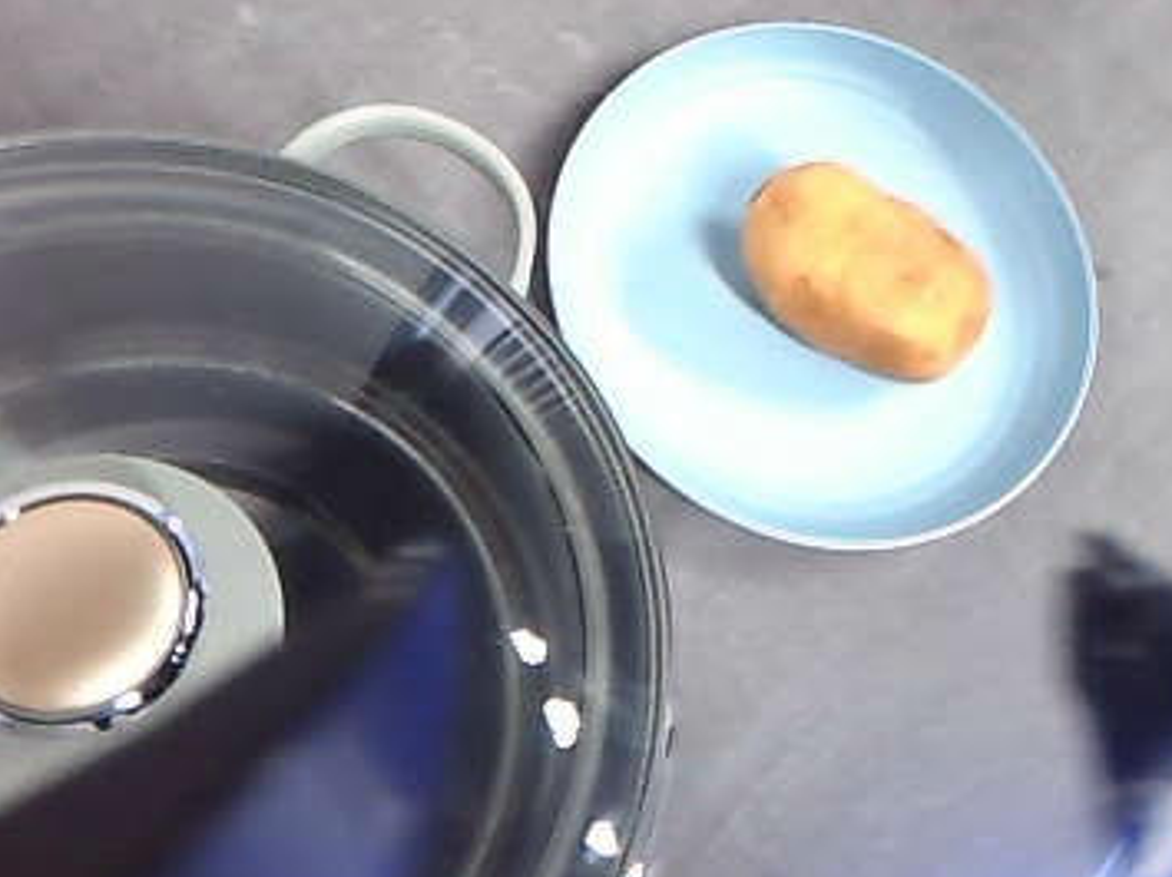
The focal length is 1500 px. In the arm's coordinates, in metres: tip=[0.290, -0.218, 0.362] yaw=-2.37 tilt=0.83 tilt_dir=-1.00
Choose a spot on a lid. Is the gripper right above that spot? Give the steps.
Lid: pixel (61, 421)
Spot straight below the gripper: (540, 851)
Gap right in the picture ≈ -0.124 m
Gap up in the picture ≈ 0.102 m
Picture right, in the arm's axes = (cos(yaw), sin(yaw)) = (cos(-2.37), sin(-2.37)) = (-0.717, -0.697)
Picture up, in the arm's axes = (-sin(yaw), cos(yaw)) = (0.697, -0.717)
Move = gap right · picture right + gap up · picture up = -0.124 · (-0.717, -0.697) + 0.102 · (0.697, -0.717) = (0.160, 0.013) m
Target = tip + move = (0.290, -0.218) + (0.160, 0.013) = (0.450, -0.205) m
Distance to move = √(0.160² + 0.013²) = 0.161 m
Lined up (within 0.02 m)? 0.161 ≥ 0.02, so no
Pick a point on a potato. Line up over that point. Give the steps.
Potato: pixel (849, 263)
Spot straight below the gripper: (540, 851)
Gap right in the picture ≈ 0.096 m
Gap up in the picture ≈ 0.190 m
Picture right, in the arm's axes = (cos(yaw), sin(yaw)) = (cos(-2.37), sin(-2.37)) = (-0.717, -0.697)
Picture up, in the arm's axes = (-sin(yaw), cos(yaw)) = (0.697, -0.717)
Move = gap right · picture right + gap up · picture up = 0.096 · (-0.717, -0.697) + 0.190 · (0.697, -0.717) = (0.064, -0.203) m
Target = tip + move = (0.290, -0.218) + (0.064, -0.203) = (0.354, -0.421) m
Distance to move = √(0.064² + (-0.203)²) = 0.213 m
Lined up already (within 0.02 m)? 0.213 ≥ 0.02, so no
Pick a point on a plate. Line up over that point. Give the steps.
Plate: pixel (812, 448)
Spot straight below the gripper: (540, 851)
Gap right in the picture ≈ 0.094 m
Gap up in the picture ≈ 0.142 m
Picture right, in the arm's axes = (cos(yaw), sin(yaw)) = (cos(-2.37), sin(-2.37)) = (-0.717, -0.697)
Picture up, in the arm's axes = (-sin(yaw), cos(yaw)) = (0.697, -0.717)
Move = gap right · picture right + gap up · picture up = 0.094 · (-0.717, -0.697) + 0.142 · (0.697, -0.717) = (0.032, -0.167) m
Target = tip + move = (0.290, -0.218) + (0.032, -0.167) = (0.322, -0.385) m
Distance to move = √(0.032² + (-0.167)²) = 0.170 m
Lined up already (within 0.02 m)? 0.170 ≥ 0.02, so no
